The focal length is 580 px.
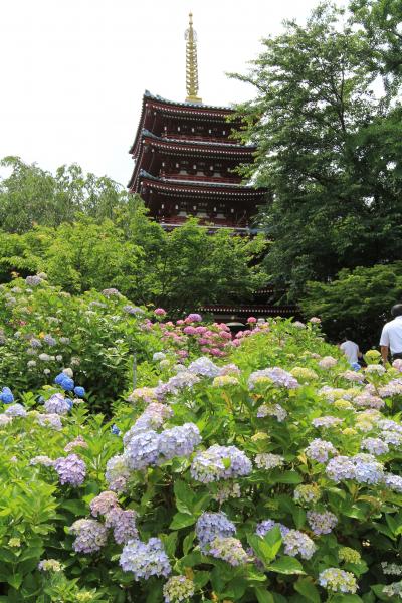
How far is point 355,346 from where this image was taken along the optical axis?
9.91 m

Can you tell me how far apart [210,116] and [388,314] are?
48.3ft

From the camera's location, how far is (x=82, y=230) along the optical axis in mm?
15180

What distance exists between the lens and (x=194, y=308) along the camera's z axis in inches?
746

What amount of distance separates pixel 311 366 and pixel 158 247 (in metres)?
13.4

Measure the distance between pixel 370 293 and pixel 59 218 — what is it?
17.1 metres

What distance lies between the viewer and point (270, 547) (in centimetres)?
188

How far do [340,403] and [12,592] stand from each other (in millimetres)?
1498

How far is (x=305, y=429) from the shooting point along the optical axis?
7.64ft

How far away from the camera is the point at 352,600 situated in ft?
6.31

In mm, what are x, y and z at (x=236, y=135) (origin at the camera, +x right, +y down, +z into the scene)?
(1312, -6116, 21359)

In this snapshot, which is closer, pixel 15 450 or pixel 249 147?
pixel 15 450

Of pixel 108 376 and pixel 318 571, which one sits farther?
pixel 108 376

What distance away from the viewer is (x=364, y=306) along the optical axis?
1588 cm

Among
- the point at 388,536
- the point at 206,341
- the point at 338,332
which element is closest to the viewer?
the point at 388,536

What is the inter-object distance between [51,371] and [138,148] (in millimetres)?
25439

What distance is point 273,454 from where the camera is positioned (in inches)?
85.8

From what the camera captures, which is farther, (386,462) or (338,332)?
(338,332)

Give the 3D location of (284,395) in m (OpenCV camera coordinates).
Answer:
(0.33, 0.37, 2.31)

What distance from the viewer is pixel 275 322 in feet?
26.6

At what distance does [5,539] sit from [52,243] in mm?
15637

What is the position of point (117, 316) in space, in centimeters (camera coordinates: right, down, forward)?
(-100, 17, 691)

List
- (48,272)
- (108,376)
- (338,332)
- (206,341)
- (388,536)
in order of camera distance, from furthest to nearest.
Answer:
(338,332) > (48,272) > (206,341) > (108,376) > (388,536)
